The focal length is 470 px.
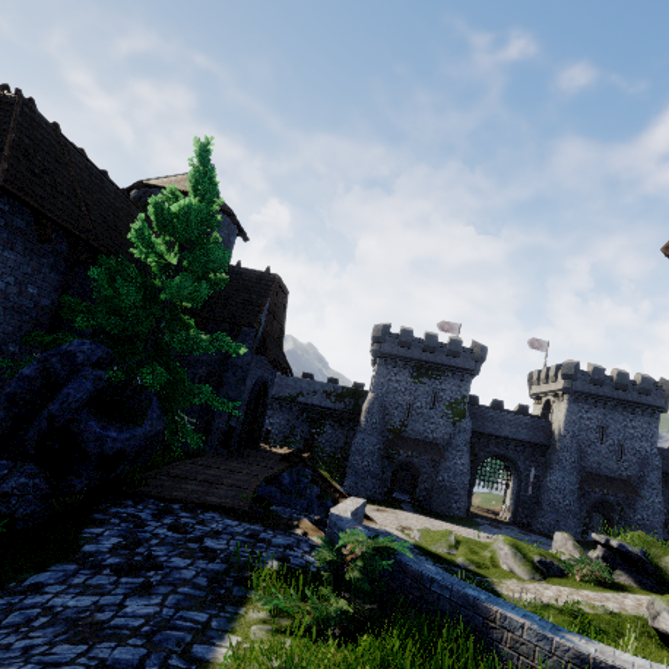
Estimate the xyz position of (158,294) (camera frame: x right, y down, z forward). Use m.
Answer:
(-4.80, -1.06, 13.72)

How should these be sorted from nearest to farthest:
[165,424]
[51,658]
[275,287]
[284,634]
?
[51,658]
[284,634]
[165,424]
[275,287]

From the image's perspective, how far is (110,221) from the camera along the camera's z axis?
15.8 m

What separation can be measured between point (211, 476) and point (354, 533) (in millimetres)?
9567

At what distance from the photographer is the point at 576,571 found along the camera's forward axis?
55.9 feet

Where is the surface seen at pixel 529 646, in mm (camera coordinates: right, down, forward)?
(2326, 3721, 5179)

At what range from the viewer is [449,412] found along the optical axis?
45888mm

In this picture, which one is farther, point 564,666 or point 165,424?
point 165,424

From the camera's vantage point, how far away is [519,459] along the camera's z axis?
47590 millimetres

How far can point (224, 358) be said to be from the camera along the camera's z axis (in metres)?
22.2

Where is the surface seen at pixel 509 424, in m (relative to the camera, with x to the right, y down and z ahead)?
(18.84, 9.77, 47.90)

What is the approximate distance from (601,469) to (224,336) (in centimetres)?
4467

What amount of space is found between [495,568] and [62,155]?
19952 millimetres

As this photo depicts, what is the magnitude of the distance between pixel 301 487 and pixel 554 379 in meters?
39.5

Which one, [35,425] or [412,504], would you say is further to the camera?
[412,504]

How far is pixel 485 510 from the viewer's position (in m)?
53.3

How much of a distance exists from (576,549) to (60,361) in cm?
2021

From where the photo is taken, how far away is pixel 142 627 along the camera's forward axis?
207 inches

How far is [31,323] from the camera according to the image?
12784 millimetres

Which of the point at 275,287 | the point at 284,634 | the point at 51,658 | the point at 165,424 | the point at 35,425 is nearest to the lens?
the point at 51,658

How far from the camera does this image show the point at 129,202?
731 inches

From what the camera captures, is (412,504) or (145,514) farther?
(412,504)

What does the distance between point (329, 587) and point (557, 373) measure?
157ft
